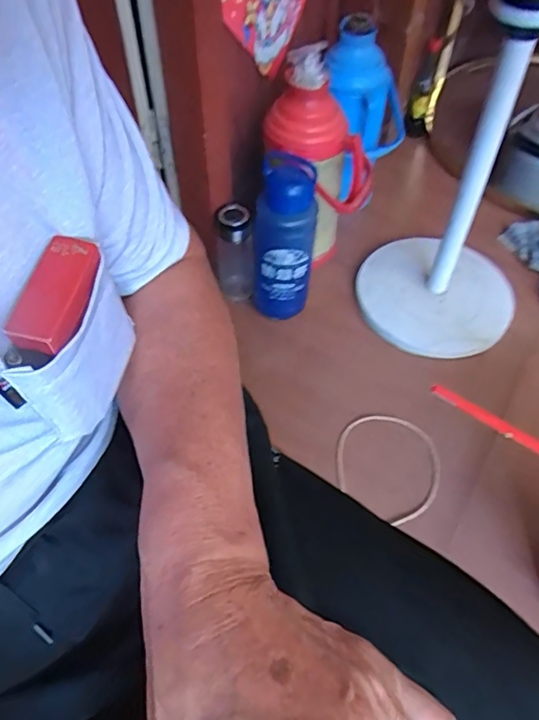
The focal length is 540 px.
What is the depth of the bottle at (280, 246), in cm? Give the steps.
Edges: (292, 155), (274, 319)
Physical size ≈ 28.6 cm
Apparent size = √((292 - 274)² + (319 - 155)²) = 165 px
Distance = focal length × physical size / apparent size = 540 × 28.6 / 165 = 93.6 cm
